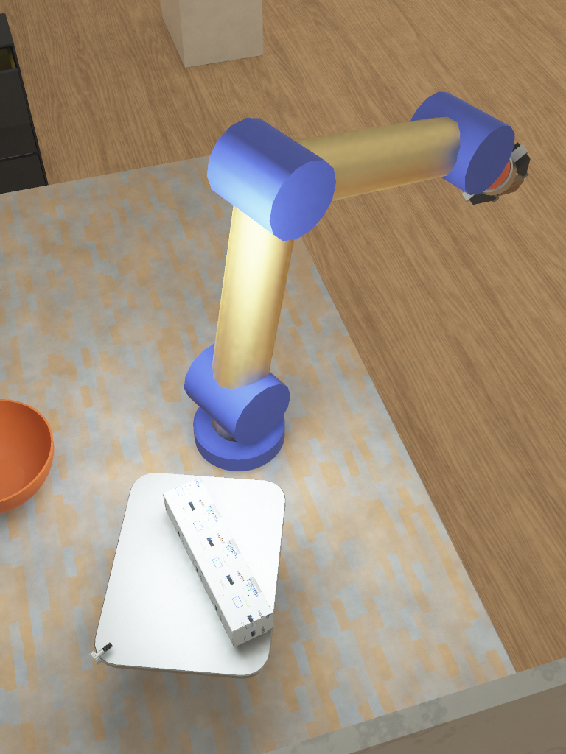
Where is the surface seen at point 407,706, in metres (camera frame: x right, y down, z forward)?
(0.140, 0.373, 1.024)

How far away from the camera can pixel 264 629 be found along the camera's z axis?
3.112ft

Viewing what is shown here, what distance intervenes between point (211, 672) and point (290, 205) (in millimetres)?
492

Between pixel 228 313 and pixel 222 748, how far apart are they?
1.619 ft

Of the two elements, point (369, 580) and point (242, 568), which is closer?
point (242, 568)

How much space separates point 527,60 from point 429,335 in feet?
5.214

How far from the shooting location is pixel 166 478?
1.085 meters

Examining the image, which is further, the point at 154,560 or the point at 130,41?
the point at 130,41

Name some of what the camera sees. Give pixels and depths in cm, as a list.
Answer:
- bolt [100,653]: 93.1 cm

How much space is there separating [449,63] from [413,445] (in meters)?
1.884

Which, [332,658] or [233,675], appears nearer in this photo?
[233,675]

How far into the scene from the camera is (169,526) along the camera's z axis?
104.1 centimetres

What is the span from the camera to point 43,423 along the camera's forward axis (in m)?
1.210

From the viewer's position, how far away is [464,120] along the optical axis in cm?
113.3

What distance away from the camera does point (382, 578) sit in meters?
1.129

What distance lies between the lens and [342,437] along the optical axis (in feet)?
4.175

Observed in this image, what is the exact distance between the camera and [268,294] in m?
1.057

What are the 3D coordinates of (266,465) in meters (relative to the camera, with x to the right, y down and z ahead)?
(-0.023, 0.122, 1.242)
